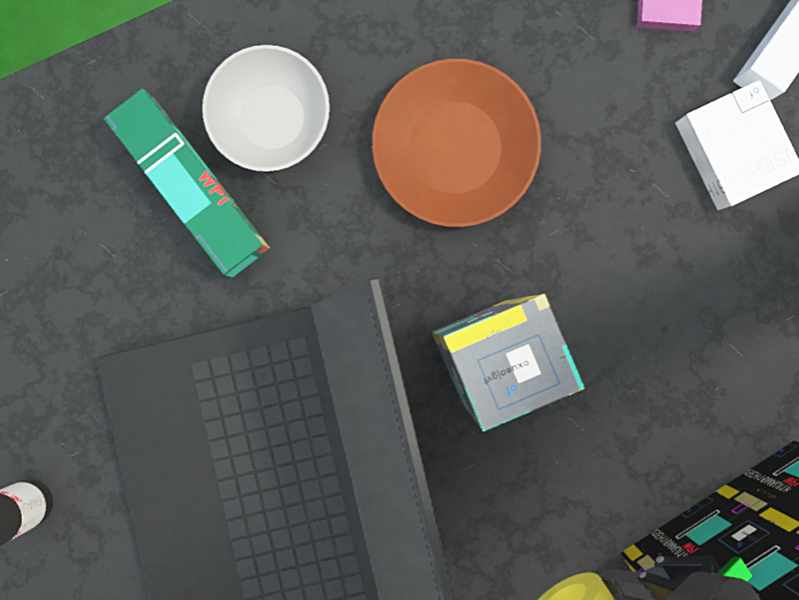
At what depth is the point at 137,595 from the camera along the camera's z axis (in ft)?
2.309

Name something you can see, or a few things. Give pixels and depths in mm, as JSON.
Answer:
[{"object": "box", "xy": [738, 145], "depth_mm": 683}]

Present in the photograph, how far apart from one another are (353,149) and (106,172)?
240mm

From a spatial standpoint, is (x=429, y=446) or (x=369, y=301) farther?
(x=429, y=446)

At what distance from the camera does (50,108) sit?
2.350ft

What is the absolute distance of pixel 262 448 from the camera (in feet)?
2.281

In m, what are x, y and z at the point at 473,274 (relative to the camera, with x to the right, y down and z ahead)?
(0.072, -0.025, 0.711)

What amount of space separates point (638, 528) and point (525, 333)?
30.5cm

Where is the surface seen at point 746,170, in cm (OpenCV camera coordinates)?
(32.2, -12.0, 68.2)

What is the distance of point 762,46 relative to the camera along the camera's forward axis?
0.696m

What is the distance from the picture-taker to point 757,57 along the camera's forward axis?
684mm

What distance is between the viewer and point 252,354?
69.7cm

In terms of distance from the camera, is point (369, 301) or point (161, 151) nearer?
point (369, 301)

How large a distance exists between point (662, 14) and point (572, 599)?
21.08 inches

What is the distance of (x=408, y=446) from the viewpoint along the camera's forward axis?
0.513m

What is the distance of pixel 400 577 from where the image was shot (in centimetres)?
60.1

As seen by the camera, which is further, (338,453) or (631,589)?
(338,453)

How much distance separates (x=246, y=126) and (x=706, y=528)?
0.562m
